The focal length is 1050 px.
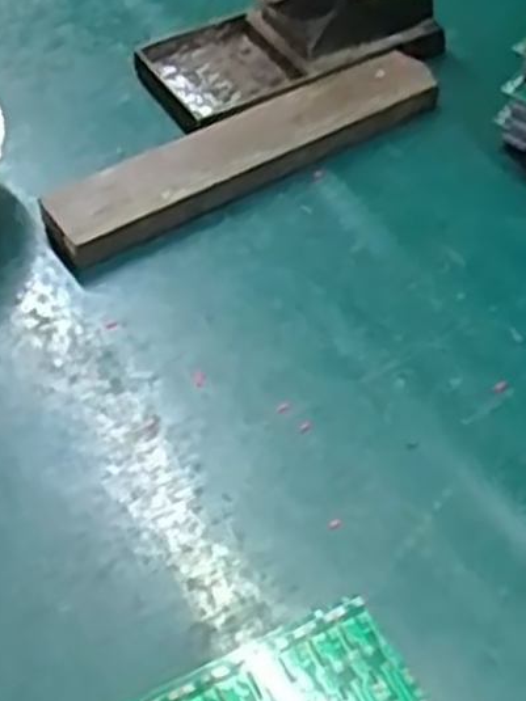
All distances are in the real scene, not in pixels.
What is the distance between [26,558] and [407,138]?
0.884 ft

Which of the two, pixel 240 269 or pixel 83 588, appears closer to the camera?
pixel 83 588

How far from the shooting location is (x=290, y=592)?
1.163ft

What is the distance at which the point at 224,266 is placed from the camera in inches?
17.84

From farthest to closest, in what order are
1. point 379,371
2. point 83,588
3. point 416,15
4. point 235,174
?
point 416,15 > point 235,174 > point 379,371 > point 83,588

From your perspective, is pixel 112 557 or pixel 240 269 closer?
pixel 112 557

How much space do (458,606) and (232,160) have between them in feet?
0.741

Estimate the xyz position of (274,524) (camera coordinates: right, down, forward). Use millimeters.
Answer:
(4, 62, 372)

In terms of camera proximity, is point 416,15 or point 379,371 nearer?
point 379,371

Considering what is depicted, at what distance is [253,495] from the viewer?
380 mm

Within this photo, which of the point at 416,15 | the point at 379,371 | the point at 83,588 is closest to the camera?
the point at 83,588

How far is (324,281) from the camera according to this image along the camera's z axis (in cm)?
44.7

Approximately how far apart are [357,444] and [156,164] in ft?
0.535

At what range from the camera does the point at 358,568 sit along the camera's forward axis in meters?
0.360

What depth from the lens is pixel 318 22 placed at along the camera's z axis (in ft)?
1.667

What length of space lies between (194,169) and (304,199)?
5.2cm

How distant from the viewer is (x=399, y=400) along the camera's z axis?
40.7 centimetres

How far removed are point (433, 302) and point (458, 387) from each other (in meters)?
0.044

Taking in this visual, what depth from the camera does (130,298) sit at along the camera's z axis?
0.445 metres

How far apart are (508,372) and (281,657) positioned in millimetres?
154

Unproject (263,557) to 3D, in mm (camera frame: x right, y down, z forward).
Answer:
(0, 71, 364)

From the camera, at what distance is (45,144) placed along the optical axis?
51.2cm

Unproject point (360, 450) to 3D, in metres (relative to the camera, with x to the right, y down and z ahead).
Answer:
(0.037, 0.037, 0.392)
